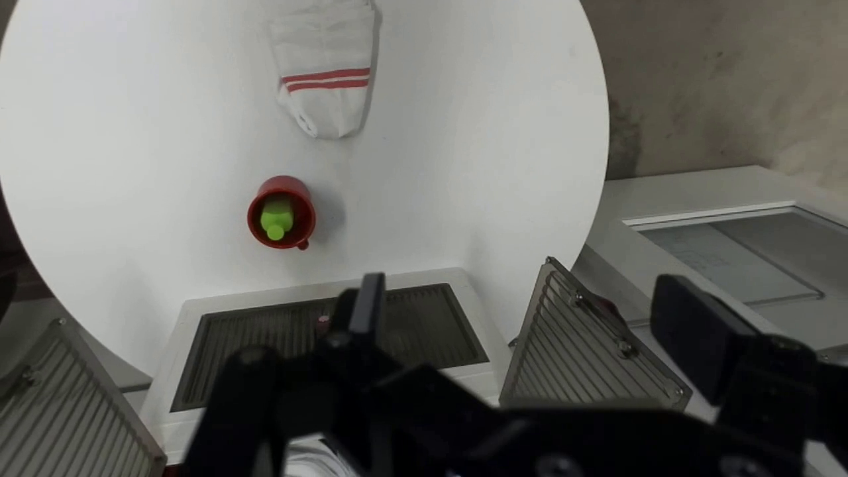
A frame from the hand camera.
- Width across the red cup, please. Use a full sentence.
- The span of the red cup from edge to edge is 9.6 cm.
